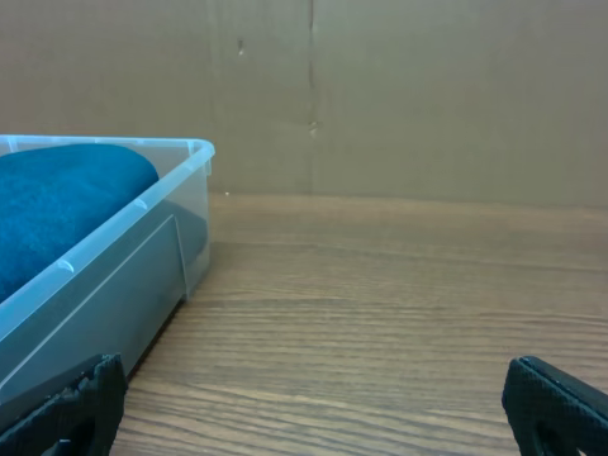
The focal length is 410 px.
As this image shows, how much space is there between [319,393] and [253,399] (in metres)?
0.049

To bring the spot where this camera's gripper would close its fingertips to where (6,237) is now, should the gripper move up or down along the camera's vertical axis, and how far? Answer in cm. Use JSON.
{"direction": "up", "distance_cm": 2.8}

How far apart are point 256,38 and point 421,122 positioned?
254 mm

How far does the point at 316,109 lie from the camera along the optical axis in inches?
23.11

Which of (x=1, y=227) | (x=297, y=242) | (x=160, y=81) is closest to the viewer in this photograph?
(x=1, y=227)

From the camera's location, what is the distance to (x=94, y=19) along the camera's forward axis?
1.908ft

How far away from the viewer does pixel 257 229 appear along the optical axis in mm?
543

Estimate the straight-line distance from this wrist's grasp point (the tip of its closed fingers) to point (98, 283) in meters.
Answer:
0.214

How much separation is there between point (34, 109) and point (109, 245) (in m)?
0.540

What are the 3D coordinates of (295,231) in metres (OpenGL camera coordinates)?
(-0.010, -0.004, -0.537)

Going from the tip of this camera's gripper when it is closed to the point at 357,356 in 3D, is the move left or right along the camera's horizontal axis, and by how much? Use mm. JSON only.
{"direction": "right", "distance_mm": 43}

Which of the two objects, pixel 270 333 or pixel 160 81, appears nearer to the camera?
pixel 270 333

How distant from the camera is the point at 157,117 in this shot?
630 mm

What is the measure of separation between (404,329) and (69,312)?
10.35 inches

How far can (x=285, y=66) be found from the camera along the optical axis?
0.569m

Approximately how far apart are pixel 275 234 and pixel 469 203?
29.2 centimetres

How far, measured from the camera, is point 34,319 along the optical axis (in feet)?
0.703

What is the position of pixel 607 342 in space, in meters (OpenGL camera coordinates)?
(0.261, -0.099, -0.344)

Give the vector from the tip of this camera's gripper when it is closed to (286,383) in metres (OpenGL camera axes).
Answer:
(-0.015, -0.086, -0.224)

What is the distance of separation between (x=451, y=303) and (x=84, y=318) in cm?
31.4

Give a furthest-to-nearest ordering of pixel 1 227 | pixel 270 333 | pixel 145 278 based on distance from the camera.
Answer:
pixel 270 333 → pixel 145 278 → pixel 1 227

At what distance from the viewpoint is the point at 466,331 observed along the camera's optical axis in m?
0.362

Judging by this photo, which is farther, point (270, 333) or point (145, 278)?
point (270, 333)

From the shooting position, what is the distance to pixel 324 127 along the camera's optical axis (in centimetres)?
59.6

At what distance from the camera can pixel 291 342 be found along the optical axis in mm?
356

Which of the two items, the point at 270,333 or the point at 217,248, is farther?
the point at 217,248

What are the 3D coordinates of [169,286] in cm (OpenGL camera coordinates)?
(-12.1, -5.3, -37.4)
